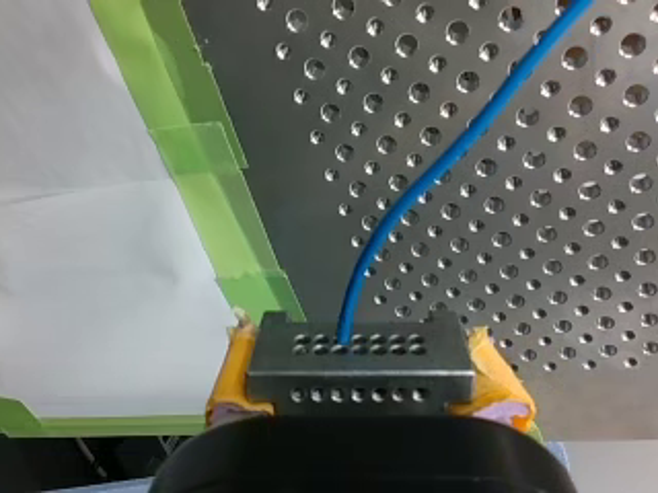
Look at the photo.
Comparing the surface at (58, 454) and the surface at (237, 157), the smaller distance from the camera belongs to the surface at (237, 157).
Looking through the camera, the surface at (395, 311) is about 341 mm away.
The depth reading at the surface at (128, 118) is 304 mm.
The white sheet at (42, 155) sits 338 mm from the camera.
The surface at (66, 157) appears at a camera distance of 333 mm.
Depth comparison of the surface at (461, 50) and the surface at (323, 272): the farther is the surface at (323, 272).
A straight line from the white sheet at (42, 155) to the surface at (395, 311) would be 208 mm long.
